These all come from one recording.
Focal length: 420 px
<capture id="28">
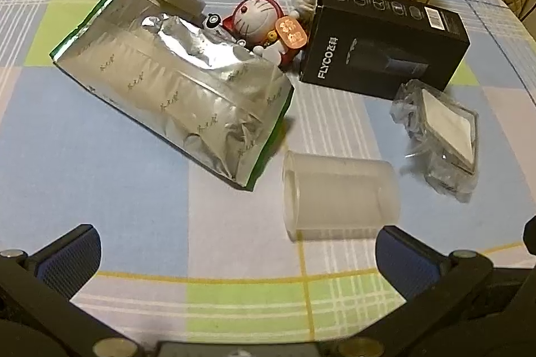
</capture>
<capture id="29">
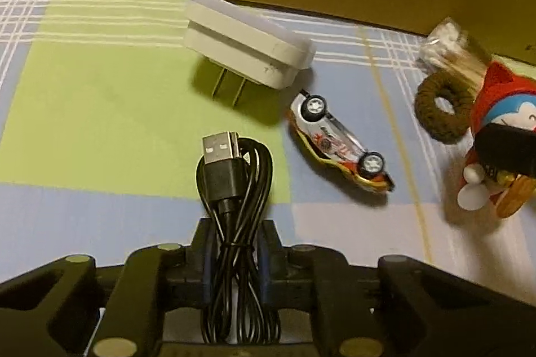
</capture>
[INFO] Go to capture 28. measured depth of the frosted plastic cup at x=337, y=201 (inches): 10.1
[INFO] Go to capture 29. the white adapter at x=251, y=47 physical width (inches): 1.1
